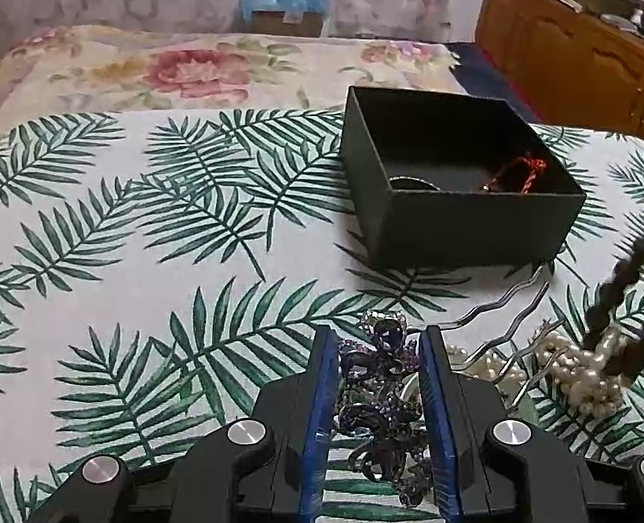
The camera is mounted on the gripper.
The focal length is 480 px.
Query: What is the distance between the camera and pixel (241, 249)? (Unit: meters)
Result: 0.279 metres
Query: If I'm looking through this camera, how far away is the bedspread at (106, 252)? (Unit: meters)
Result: 0.264 metres
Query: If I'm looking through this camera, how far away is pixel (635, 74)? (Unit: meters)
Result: 1.273 metres
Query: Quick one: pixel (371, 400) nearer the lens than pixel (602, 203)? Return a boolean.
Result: true
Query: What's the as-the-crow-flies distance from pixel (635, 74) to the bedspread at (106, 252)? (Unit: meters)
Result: 1.657 metres
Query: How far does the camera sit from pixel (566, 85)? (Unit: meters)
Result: 1.608 metres
